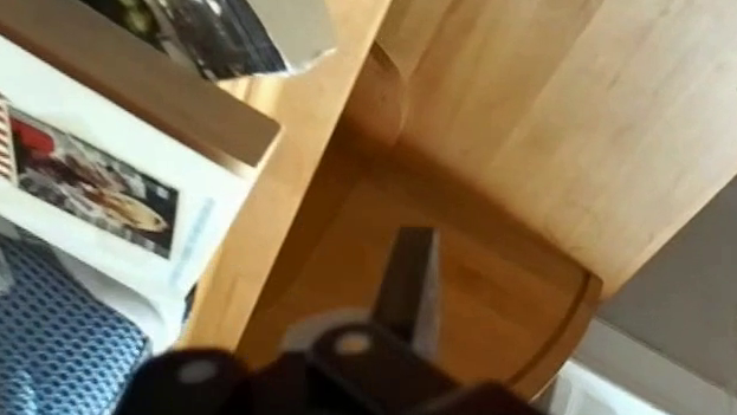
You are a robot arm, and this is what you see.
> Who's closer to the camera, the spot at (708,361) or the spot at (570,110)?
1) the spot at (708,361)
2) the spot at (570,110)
2
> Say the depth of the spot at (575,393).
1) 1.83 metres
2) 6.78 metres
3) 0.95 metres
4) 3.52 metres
3
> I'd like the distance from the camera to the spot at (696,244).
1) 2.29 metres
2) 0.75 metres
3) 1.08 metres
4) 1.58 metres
3
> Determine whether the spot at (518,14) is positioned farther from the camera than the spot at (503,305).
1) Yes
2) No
2
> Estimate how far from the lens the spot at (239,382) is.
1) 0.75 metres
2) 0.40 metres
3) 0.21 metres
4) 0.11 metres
4
